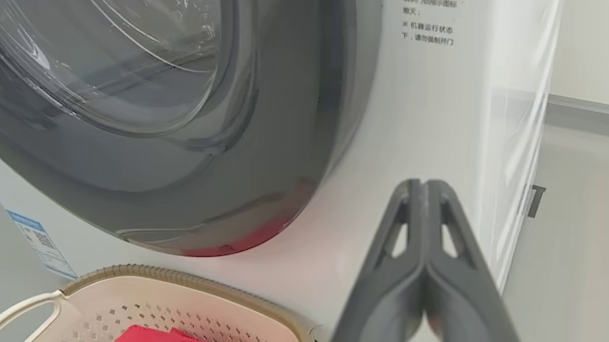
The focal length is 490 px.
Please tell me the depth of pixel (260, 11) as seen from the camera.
Estimated at 10.7 inches.
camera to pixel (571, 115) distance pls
36.3 inches.
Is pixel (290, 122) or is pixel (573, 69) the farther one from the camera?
It would be pixel (573, 69).
